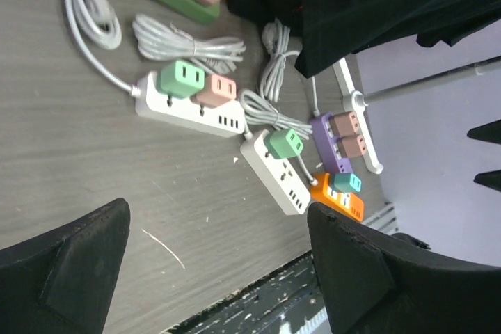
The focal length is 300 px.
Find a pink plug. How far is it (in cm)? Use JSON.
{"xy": [219, 92], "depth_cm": 36.5}
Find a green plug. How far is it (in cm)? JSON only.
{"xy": [282, 142], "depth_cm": 44.8}
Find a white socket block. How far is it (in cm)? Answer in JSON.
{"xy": [219, 121], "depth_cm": 42.0}
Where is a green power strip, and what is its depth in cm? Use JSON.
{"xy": [201, 13], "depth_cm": 43.1}
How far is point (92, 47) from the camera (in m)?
0.347
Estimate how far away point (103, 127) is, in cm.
34.3
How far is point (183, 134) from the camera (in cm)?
41.4
